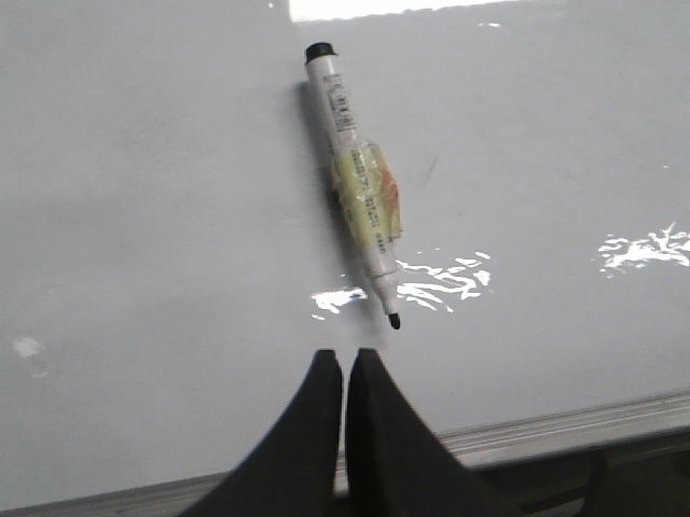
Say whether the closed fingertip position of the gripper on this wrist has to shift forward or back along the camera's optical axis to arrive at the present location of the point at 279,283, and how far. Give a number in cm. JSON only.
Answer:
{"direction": "forward", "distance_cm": 13.5}

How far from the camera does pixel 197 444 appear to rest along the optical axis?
242 mm

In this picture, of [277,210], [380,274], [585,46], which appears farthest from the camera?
[585,46]

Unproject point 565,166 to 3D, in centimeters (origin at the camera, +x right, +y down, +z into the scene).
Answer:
(11.1, -3.6, 27.1)

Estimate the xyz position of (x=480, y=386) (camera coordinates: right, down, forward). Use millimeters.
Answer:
(66, 73, 260)

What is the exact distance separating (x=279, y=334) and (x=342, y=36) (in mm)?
147

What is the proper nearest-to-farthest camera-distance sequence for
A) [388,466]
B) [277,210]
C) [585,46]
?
[388,466] → [277,210] → [585,46]

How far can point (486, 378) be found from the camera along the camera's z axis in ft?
0.85

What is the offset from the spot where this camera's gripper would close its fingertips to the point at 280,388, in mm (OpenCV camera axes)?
(-30, 38, 132)

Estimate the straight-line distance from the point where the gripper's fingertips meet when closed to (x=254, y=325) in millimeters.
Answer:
139

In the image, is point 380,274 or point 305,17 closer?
point 380,274

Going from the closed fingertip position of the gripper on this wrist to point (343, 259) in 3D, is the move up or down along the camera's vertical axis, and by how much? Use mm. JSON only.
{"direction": "up", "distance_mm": 22}

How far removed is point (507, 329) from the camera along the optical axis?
26.3 centimetres

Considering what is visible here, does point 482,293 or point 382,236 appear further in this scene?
point 482,293

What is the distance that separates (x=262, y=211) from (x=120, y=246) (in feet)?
0.21

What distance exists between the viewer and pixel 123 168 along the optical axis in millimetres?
244

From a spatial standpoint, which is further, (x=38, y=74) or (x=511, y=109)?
(x=511, y=109)

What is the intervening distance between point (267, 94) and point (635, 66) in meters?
0.19

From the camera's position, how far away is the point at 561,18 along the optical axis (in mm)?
273

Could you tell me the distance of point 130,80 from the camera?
0.25 meters

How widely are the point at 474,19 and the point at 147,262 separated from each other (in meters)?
0.20

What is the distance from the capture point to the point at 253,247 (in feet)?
0.82

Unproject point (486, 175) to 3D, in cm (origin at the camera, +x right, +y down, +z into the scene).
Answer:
(7.0, -3.1, 26.6)

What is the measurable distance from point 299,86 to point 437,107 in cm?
6.9

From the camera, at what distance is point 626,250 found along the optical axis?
273 millimetres

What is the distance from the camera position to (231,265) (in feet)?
0.81

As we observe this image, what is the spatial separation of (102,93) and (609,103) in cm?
24.8
